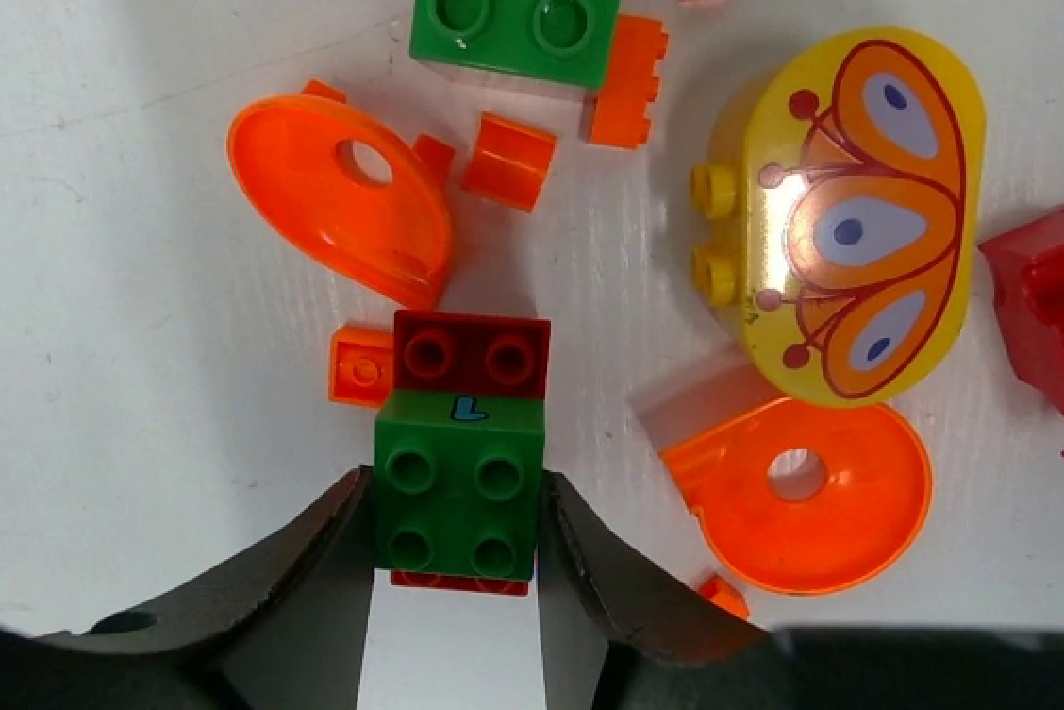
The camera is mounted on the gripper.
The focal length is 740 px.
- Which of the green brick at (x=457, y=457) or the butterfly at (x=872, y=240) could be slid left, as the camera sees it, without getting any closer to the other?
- The green brick.
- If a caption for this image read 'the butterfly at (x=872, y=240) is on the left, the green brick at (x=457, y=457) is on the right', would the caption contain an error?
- Yes.
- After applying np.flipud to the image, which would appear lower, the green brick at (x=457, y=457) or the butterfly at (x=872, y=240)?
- The butterfly.
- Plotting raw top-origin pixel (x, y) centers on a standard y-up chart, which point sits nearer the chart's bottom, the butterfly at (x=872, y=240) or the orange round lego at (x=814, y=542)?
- The butterfly.
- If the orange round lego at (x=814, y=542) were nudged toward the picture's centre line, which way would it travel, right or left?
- Left.
